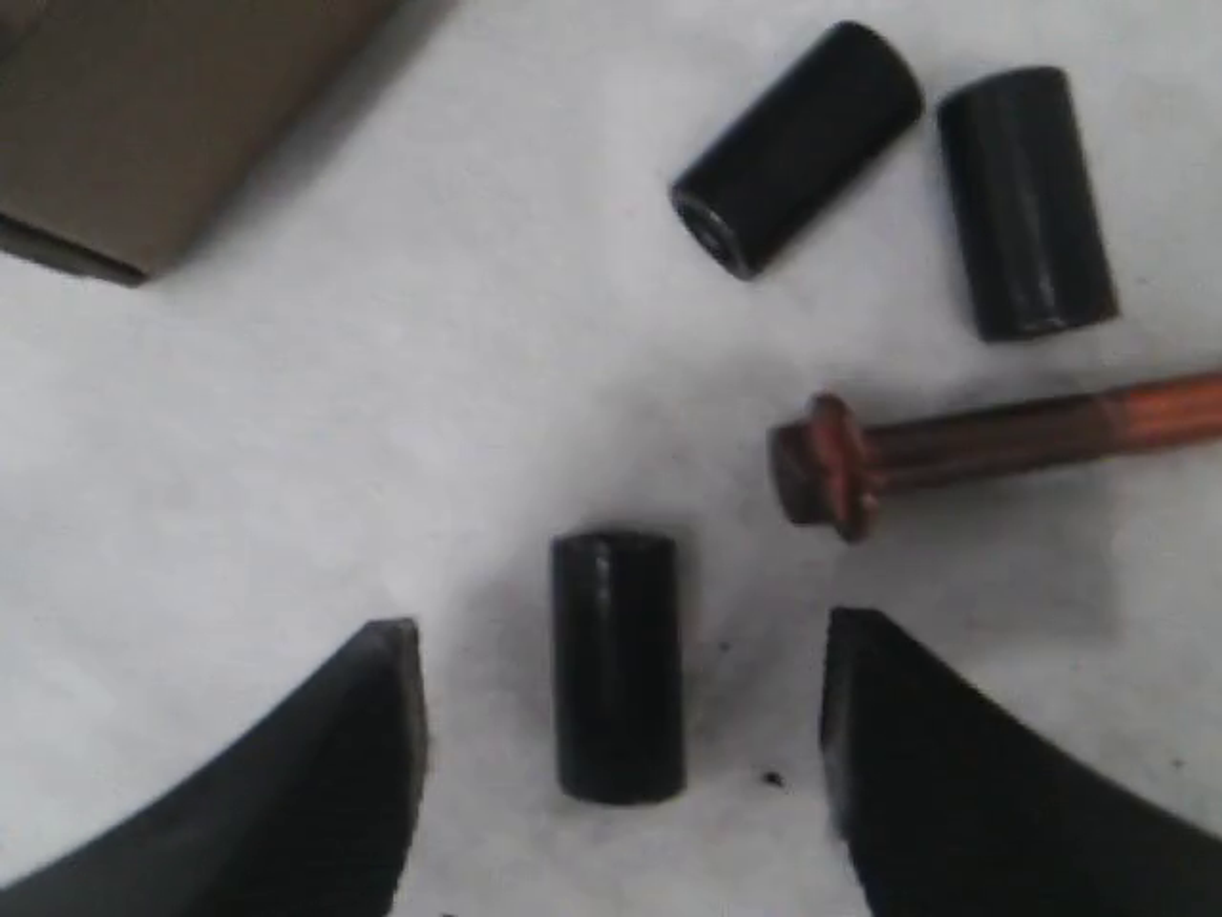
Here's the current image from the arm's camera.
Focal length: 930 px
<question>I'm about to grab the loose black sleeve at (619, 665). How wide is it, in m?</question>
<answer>0.02 m</answer>
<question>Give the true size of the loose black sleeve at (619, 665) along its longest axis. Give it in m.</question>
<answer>0.04 m</answer>
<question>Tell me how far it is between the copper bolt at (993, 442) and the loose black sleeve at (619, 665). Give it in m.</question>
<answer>0.06 m</answer>
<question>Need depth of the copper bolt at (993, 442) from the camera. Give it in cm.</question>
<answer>14 cm</answer>
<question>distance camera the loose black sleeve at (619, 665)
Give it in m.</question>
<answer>0.13 m</answer>
